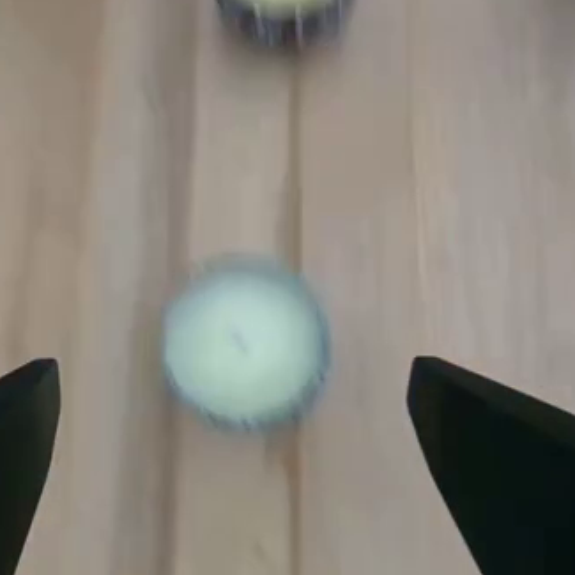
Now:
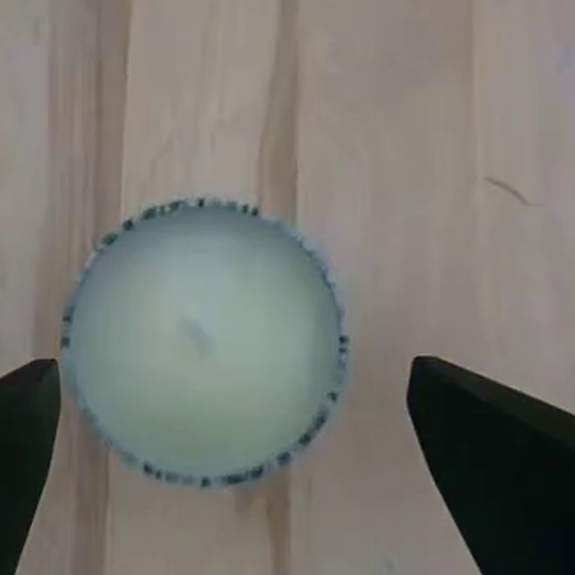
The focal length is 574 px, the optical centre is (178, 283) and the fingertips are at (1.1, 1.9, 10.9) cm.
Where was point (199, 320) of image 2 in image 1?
[241, 330]
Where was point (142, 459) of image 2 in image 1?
[206, 409]
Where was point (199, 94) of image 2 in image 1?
[238, 197]
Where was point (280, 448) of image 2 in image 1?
[288, 405]
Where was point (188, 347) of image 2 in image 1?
[234, 345]
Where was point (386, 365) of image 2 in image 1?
[362, 365]
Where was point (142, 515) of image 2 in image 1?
[203, 462]
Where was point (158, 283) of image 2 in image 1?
[217, 309]
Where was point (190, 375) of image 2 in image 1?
[236, 362]
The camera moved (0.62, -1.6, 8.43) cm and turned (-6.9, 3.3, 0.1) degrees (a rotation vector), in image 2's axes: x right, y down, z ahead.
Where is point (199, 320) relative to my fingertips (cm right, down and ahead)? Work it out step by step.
Match in image 1: (241, 330)
Lens distortion: small
Corrected for the turn = (241, 330) rotated by (6.9, -3.3, -0.1) degrees = (208, 261)
Shift in y = 261 − 320 = -59 px
Pixels from centre = 261 − 283 = -22 px
Depth = (focal length × move down − pixels from centre × move ahead) ÷ shift = (574 × (-1.6) − (-22) × 8.43) ÷ (-59) = (-918.4 − (-185.46)) ÷ (-59) = -732.94 ÷ (-59) = 12.4 cm
Right of the camera = (x − centre x) × depth ÷ focal length = (199 − 178) × 12.4 ÷ 574 = 0.5 cm
Down from the camera = (y − centre y) × depth ÷ focal length = (320 − 283) × 12.4 ÷ 574 = 0.8 cm
Offset = (right, down, depth) − fingertips = (0.5, 0.8, 12.4) − (1.1, 1.9, 10.9) = (-0.6, -1.1, 1.5) cm
Between the fingers? no
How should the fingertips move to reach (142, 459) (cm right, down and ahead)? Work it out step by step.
Match in image 1: (206, 409)
Lens distortion: small
Corrected for the turn = (206, 409) rotated by (6.9, -3.3, -0.1) degrees = (173, 338)
Shift in y = 338 − 459 = -121 px
Pixels from centre = 338 − 283 = 55 px
Depth = (focal length × move down − pixels from centre × move ahead) ÷ shift = (574 × (-1.6) − 55 × 8.43) ÷ (-121) = (-918.4 − 463.65) ÷ (-121) = -1382.05 ÷ (-121) = 11.4 cm
Right of the camera = (x − centre x) × depth ÷ focal length = (142 − 178) × 11.4 ÷ 574 = -0.7 cm
Down from the camera = (y − centre y) × depth ÷ focal length = (459 − 283) × 11.4 ÷ 574 = 3.5 cm
Offset = (right, down, depth) − fingertips = (-0.7, 3.5, 11.4) − (1.1, 1.9, 10.9) = (-1.8, 1.6, 0.5) cm
Between the fingers? maybe
